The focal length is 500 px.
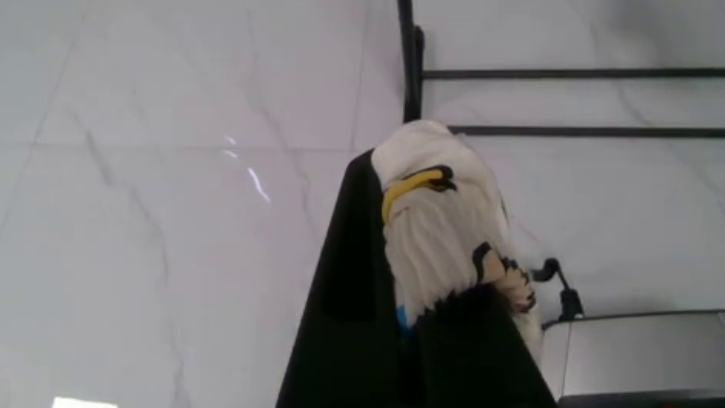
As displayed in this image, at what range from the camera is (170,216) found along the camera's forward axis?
103.9cm

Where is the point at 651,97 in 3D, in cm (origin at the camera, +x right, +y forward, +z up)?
(59.5, 104.5, 22.0)

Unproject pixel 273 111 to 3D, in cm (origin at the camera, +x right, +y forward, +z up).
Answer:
(-20.5, 111.9, 21.0)

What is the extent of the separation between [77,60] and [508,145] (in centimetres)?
107.0

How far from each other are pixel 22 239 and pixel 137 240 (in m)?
0.269

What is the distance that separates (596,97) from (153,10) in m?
1.096

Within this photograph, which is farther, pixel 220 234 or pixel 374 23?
pixel 374 23

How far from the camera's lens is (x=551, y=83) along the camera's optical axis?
1.083 m

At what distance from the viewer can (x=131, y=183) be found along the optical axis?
3.525 feet

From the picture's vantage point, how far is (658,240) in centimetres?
94.3

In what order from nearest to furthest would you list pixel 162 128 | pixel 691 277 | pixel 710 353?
pixel 710 353 → pixel 691 277 → pixel 162 128

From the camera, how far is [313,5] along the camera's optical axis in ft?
3.994

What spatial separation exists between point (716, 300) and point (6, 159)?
1.493 metres

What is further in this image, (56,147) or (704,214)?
(56,147)

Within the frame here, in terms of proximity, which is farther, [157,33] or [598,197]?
[157,33]

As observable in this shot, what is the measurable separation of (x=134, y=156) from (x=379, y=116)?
55.7 centimetres

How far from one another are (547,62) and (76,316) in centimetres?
111.6

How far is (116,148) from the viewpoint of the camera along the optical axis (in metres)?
1.112

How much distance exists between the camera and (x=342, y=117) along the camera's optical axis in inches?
43.28

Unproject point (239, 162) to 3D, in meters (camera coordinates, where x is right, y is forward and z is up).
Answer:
(-0.271, 1.078, 0.091)

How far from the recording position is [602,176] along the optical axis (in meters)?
0.997

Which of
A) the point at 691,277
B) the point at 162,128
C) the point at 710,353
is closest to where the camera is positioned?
the point at 710,353

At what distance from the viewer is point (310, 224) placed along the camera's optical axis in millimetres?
1018
